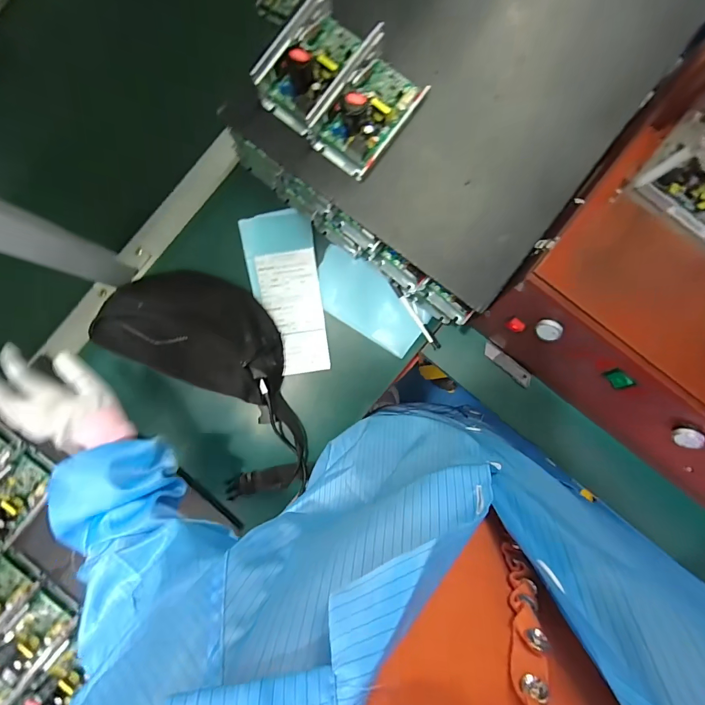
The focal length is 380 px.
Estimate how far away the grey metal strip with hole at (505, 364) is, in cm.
53.9
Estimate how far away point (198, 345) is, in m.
0.503
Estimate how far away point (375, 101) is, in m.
0.384
